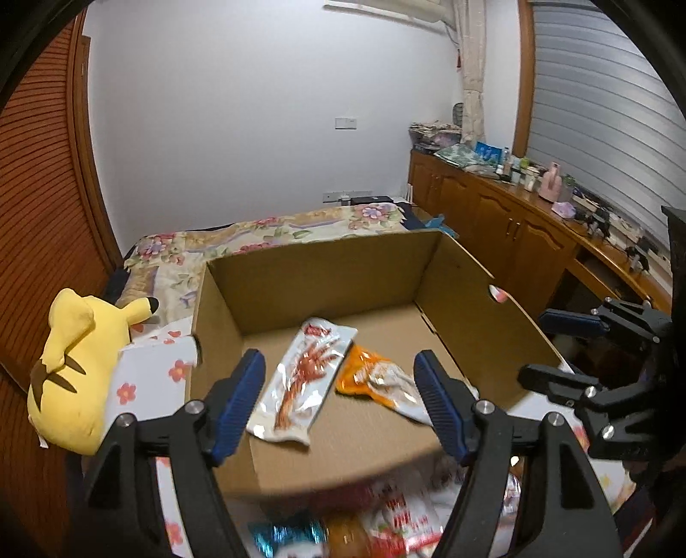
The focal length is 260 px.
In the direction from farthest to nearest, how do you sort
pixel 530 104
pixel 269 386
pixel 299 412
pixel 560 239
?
pixel 530 104
pixel 560 239
pixel 269 386
pixel 299 412

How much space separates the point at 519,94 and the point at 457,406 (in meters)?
2.070

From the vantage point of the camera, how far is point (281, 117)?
1539 mm

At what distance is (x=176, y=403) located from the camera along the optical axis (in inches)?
9.92

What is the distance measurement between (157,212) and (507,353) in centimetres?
219.2

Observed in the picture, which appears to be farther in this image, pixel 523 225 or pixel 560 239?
pixel 523 225

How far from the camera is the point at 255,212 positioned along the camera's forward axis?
1.927 m

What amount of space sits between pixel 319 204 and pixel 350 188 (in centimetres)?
29.0

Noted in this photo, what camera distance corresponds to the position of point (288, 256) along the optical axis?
295 mm

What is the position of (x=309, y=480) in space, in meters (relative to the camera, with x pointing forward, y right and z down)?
(0.202, -0.030, 0.188)

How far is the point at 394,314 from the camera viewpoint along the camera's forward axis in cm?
38.2

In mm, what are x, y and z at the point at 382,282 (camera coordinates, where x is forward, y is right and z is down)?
(359, 58, -3)

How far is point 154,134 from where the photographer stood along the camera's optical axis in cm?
126.3

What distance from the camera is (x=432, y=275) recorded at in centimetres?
35.9

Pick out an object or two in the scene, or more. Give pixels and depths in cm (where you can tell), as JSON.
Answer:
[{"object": "yellow plush toy", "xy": [68, 364]}, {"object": "orange-and-white packet", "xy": [377, 379], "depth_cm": 28.0}, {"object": "cluttered wooden cabinet", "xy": [514, 232], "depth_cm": 120.4}, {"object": "open cardboard box", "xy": [322, 279], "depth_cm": 32.7}]

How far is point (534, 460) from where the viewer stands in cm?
5.5

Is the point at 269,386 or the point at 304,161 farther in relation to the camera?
the point at 304,161

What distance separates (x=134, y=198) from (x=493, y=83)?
2.851 m
